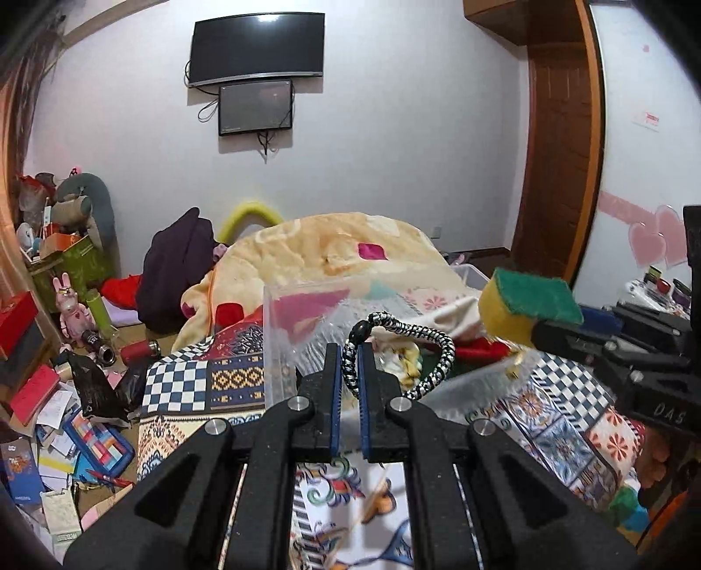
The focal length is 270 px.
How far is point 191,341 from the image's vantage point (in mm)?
491

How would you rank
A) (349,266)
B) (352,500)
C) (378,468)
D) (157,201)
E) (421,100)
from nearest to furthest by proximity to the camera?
(352,500)
(378,468)
(349,266)
(157,201)
(421,100)

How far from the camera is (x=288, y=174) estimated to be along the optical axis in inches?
55.52

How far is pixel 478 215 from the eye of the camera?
78.04 inches

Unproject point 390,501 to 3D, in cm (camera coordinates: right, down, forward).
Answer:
(3.0, 16.7, 15.5)

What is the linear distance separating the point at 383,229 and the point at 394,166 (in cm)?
90.4

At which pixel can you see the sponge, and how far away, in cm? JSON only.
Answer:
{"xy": [528, 307], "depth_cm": 11.8}

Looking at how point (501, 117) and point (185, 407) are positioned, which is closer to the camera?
point (185, 407)

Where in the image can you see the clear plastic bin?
[281, 347]

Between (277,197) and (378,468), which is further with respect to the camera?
(277,197)

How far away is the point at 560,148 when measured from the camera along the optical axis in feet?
4.581

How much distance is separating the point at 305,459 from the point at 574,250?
4.977 feet

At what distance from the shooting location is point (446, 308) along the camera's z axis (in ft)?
0.716

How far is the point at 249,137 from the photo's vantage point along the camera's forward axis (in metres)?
1.236

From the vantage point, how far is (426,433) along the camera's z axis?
6.5 cm

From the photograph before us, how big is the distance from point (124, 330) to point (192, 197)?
885 millimetres

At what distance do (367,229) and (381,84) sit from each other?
1.111 m

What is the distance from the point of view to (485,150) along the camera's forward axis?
1708 mm

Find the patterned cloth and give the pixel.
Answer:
(565, 430)

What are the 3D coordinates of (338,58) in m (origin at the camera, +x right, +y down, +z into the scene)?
(-0.070, -1.284, 1.143)
